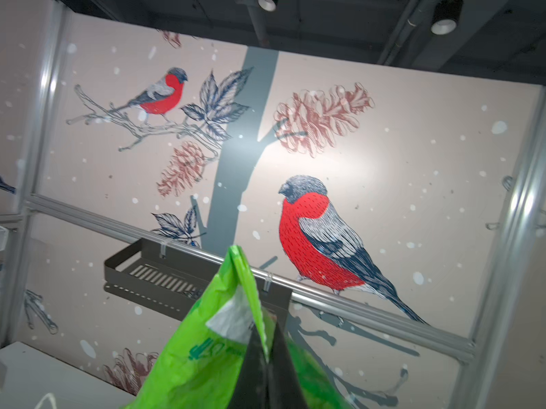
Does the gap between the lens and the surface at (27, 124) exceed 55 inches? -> no
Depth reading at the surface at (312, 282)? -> 22.9 inches
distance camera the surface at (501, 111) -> 20.1 inches
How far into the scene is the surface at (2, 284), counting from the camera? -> 25.9 inches
